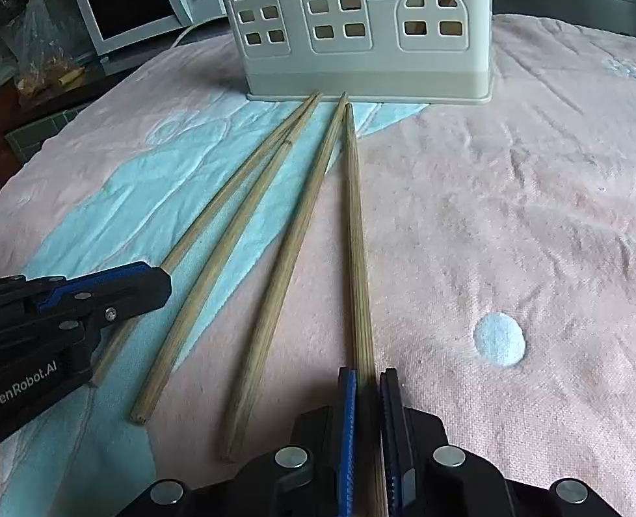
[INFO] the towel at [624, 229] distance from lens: 14.1 centimeters
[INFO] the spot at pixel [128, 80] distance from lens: 49.7 centimeters
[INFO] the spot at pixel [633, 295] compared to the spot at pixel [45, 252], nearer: The spot at pixel [633, 295]
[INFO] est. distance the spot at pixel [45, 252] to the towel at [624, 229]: 34.1 centimeters
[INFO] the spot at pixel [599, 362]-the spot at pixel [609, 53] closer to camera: The spot at pixel [599, 362]
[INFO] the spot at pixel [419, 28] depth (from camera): 21.5 centimeters
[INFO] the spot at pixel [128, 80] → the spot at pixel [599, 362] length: 61.6 centimeters
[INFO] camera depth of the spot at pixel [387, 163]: 20.6 centimeters
